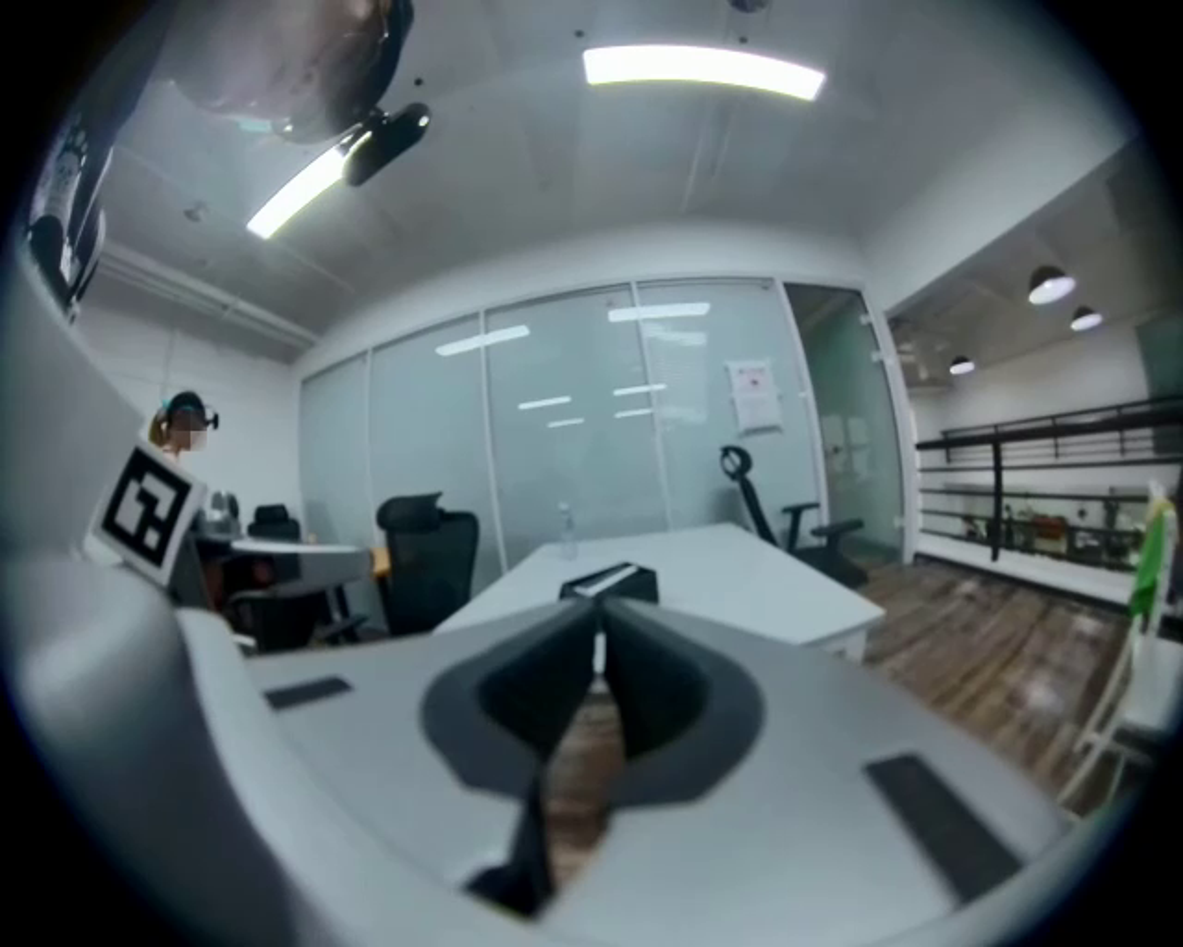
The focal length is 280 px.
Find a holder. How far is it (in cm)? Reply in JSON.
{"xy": [610, 581], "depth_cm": 62.2}
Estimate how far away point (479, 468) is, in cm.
178.1
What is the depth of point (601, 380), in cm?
172.4
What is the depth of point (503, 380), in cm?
178.5
